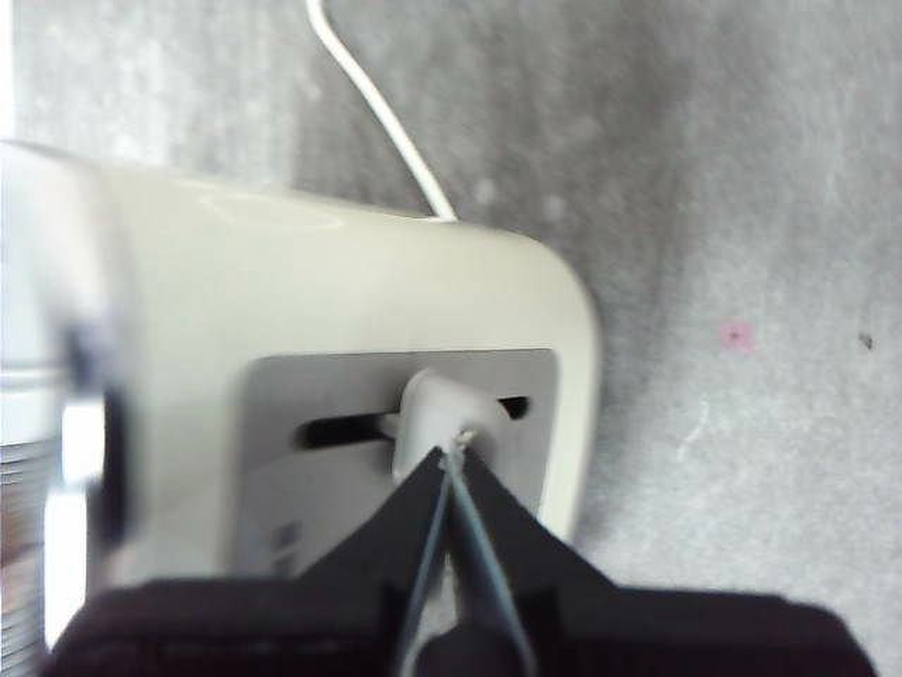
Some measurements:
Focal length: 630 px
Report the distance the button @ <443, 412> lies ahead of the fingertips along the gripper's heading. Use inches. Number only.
0.4

